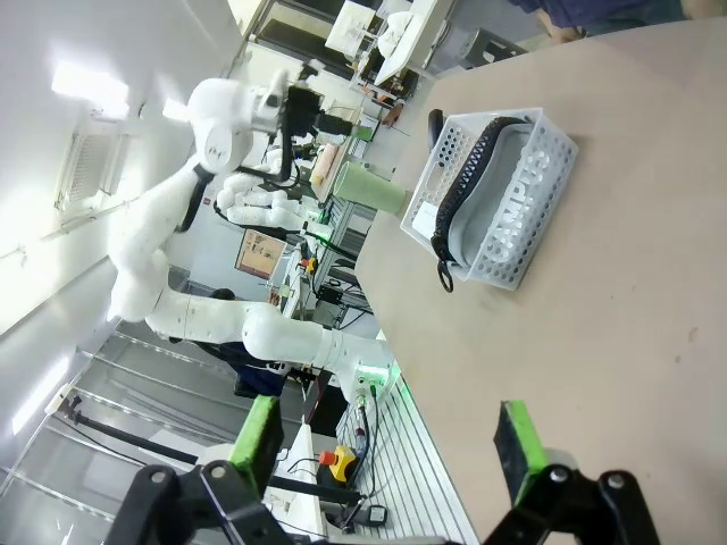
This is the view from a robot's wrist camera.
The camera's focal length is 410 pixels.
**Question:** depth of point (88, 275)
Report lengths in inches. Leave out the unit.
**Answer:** 113.8

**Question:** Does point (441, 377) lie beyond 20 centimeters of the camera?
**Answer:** yes

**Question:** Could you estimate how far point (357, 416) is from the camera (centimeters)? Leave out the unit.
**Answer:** 108.8

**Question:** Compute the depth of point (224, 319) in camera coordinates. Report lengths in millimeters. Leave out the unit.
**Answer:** 862

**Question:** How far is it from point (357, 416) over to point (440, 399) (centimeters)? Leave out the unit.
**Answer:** 60.9

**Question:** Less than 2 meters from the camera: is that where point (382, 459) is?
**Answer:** yes

